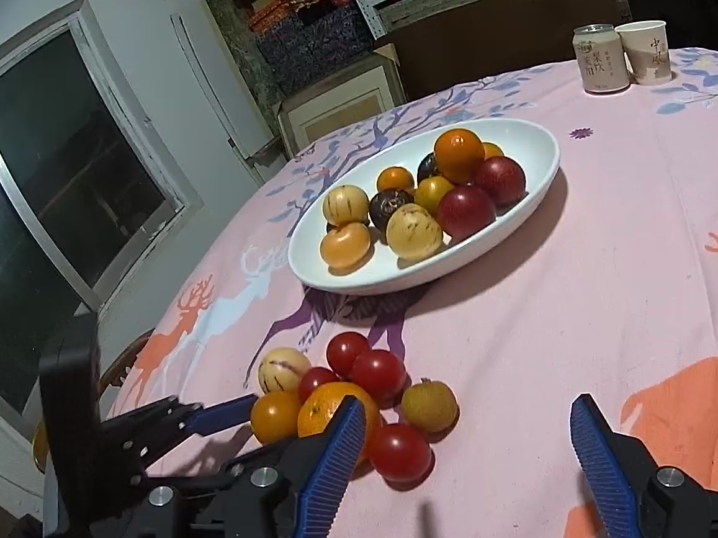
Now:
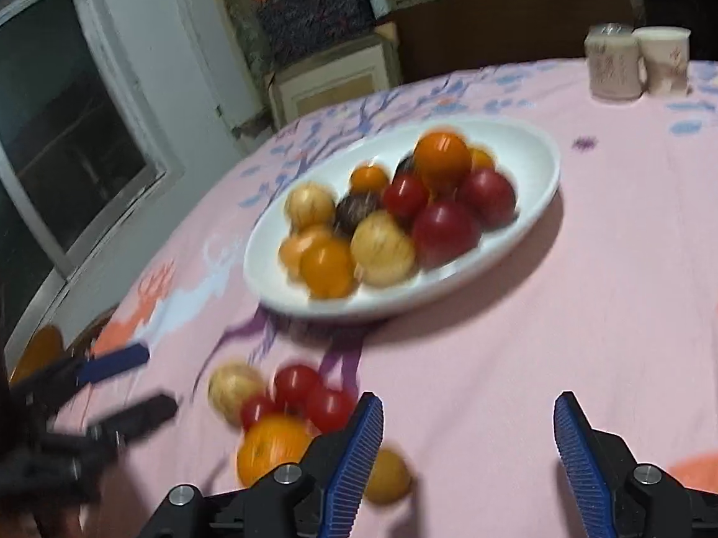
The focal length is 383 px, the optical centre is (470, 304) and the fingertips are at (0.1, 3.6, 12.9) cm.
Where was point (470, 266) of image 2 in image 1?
[491, 236]
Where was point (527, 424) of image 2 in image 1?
[552, 360]
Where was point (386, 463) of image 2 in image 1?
[434, 395]
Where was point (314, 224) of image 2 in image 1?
[351, 219]
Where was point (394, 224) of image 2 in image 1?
[423, 210]
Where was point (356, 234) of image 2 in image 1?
[390, 222]
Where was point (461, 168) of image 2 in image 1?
[475, 158]
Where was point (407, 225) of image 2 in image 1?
[433, 210]
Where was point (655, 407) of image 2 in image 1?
[659, 330]
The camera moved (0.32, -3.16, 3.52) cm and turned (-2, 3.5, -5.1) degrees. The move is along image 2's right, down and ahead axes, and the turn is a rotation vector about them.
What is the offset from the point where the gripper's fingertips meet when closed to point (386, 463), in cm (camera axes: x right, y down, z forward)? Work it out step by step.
Same point in image 1: (434, 395)
Lens distortion: too large to triangulate
Depth by eye ≈ 14.9 cm
Right of the camera ≈ -3.5 cm
Down from the camera ≈ 6.7 cm
Offset = (right, down, depth) - fingertips = (-3.5, 6.7, 14.9) - (0.1, 3.6, 12.9) = (-3.6, 3.1, 2.0) cm
Between the fingers? no
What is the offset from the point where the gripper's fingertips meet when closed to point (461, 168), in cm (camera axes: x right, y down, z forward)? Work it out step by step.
Same point in image 1: (475, 158)
Lens distortion: too large to triangulate
Depth by eye ≈ 24.1 cm
Right of the camera ≈ -0.6 cm
Down from the camera ≈ -8.9 cm
Offset = (right, down, depth) - fingertips = (-0.6, -8.9, 24.1) - (0.1, 3.6, 12.9) = (-0.7, -12.5, 11.2) cm
Between the fingers? no
